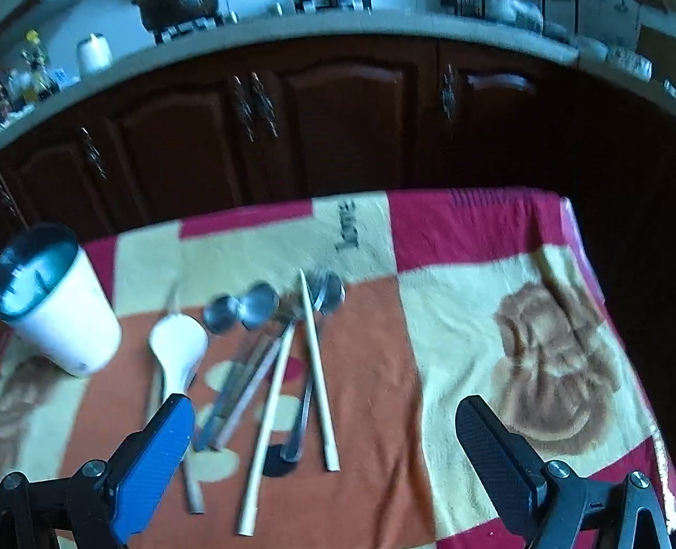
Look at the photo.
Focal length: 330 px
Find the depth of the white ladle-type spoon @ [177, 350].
0.280 m

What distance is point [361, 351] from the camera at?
0.290 m

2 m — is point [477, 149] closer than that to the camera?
yep

